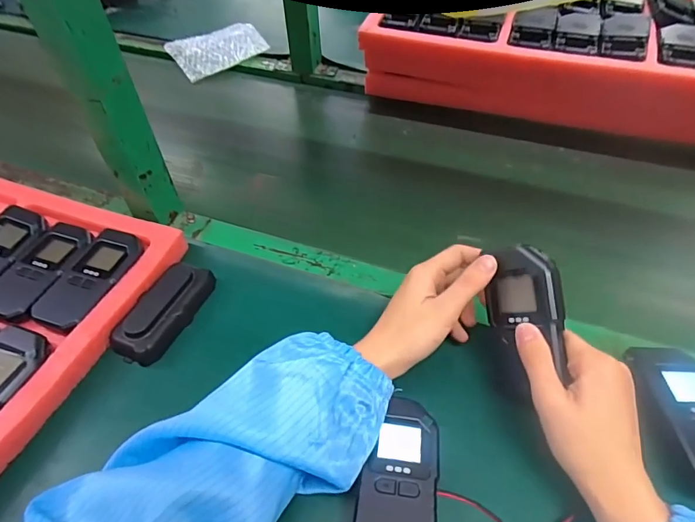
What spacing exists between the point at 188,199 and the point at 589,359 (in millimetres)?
501

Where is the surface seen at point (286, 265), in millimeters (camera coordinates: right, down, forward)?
(-64, 5, 471)

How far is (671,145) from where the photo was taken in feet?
2.049

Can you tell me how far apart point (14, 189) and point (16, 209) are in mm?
72

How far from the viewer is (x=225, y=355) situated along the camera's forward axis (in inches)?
16.89

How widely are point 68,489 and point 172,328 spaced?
6.44 inches

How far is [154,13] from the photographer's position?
37.78 inches

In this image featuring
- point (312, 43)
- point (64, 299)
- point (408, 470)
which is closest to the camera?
point (408, 470)

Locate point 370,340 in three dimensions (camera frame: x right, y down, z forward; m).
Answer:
(0.019, 0.064, 0.357)

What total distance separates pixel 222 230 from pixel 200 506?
31.1 cm

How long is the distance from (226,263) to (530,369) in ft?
1.009

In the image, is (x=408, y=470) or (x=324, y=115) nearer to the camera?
(x=408, y=470)

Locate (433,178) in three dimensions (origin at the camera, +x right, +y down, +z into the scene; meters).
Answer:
(0.136, -0.131, 0.702)

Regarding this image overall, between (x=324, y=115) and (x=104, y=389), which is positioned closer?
(x=104, y=389)

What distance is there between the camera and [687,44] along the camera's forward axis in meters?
0.570

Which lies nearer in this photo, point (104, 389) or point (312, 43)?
point (104, 389)

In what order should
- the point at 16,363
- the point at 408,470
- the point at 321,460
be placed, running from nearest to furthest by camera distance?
the point at 321,460
the point at 408,470
the point at 16,363

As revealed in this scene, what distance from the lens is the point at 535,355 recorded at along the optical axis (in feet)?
1.066

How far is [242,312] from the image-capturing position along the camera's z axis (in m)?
0.449

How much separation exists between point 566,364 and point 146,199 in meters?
0.425

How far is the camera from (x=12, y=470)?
1.118 ft

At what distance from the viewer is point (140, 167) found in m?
0.450

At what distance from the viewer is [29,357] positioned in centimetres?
36.7
